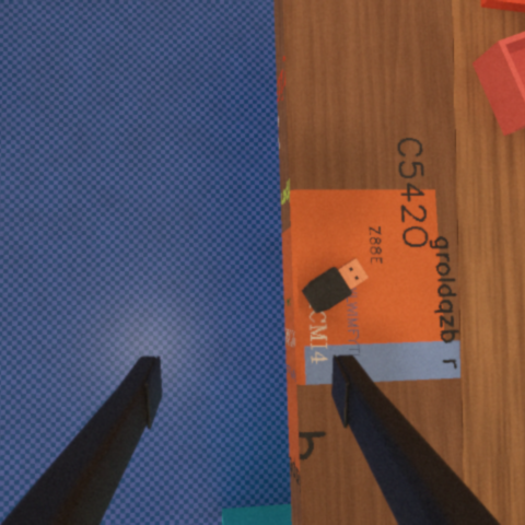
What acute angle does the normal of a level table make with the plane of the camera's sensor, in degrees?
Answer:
80°
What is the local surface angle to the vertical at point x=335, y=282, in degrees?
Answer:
90°
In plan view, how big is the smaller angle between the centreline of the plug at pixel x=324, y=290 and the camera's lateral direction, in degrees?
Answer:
33°
